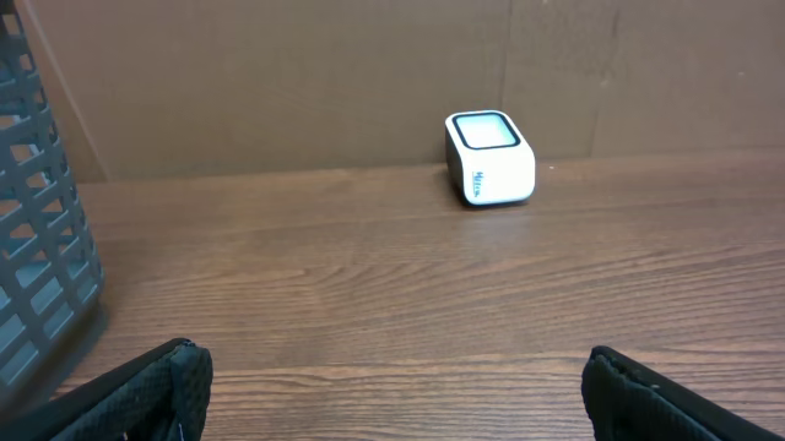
TCP lateral offset to the white barcode scanner at (490, 156): right: 11.3 cm
fingertip plane to the white barcode scanner at (490, 156): 38.4 cm
